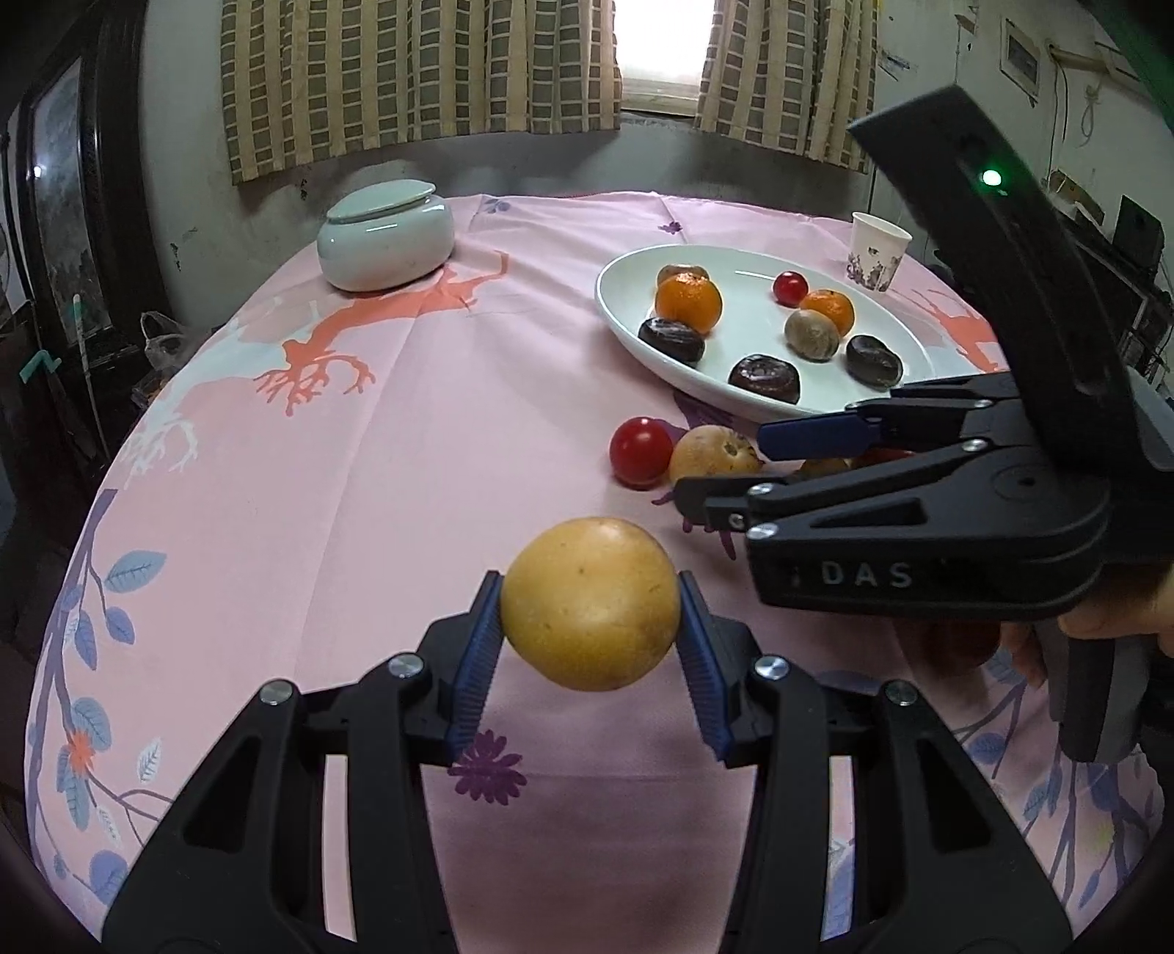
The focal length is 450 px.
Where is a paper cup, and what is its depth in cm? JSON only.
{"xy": [878, 243], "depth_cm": 35.4}
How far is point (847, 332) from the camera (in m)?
0.301
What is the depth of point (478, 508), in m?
0.198
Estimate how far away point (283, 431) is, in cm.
22.3
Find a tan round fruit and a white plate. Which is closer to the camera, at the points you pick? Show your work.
Tan round fruit: pixel (588, 597), depth ≈ 9.7 cm
White plate: pixel (752, 323), depth ≈ 32.1 cm
Compare the depths: 9.7 < 32.1
Closer: tan round fruit
